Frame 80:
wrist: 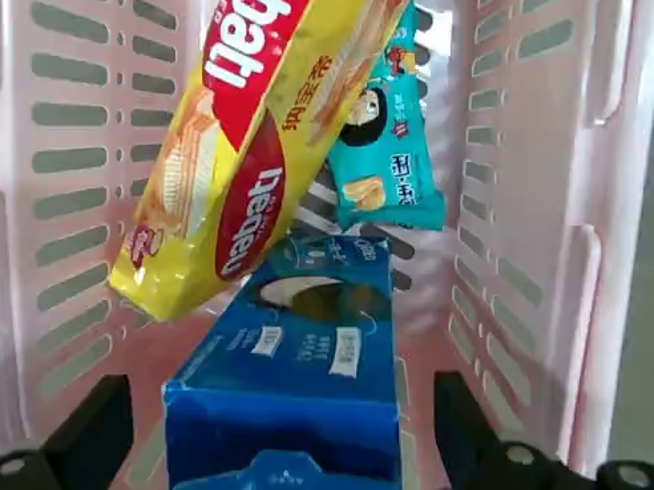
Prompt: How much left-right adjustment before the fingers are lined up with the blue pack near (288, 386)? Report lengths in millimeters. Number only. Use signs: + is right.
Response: 2

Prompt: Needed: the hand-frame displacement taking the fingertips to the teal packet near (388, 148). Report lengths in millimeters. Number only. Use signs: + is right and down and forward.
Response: (44, -66, 103)

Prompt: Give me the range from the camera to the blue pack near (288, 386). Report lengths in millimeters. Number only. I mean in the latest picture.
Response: 128

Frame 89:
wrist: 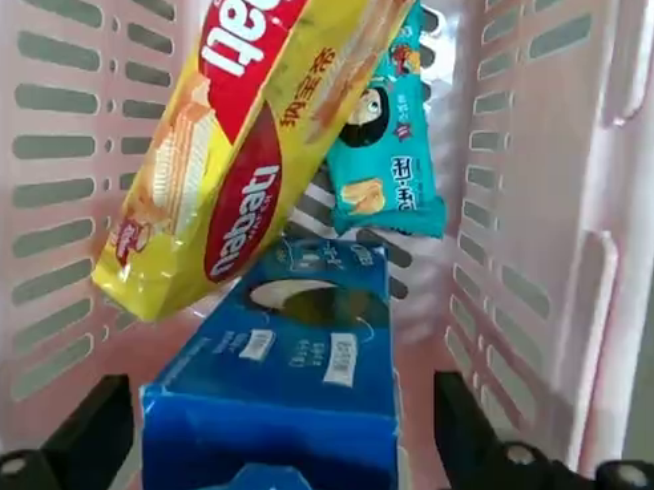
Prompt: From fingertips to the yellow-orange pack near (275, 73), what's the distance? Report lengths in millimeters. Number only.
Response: 97

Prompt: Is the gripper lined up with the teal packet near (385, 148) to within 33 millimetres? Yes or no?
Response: no

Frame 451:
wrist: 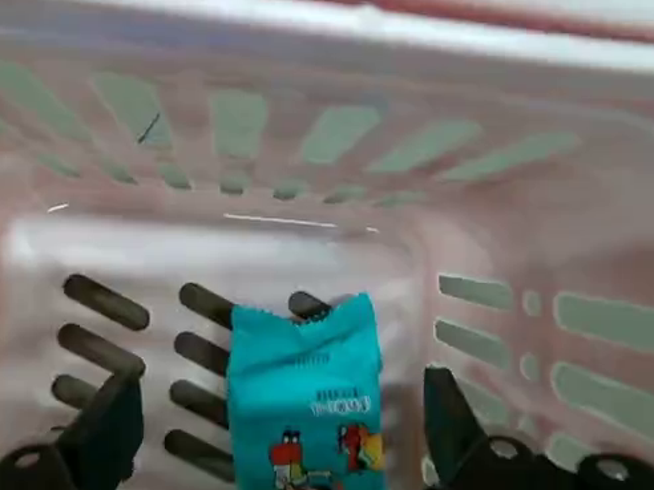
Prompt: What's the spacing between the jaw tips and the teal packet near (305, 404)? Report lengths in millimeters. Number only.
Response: 16

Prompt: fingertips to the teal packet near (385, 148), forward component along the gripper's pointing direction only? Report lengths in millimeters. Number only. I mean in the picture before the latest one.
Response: 94

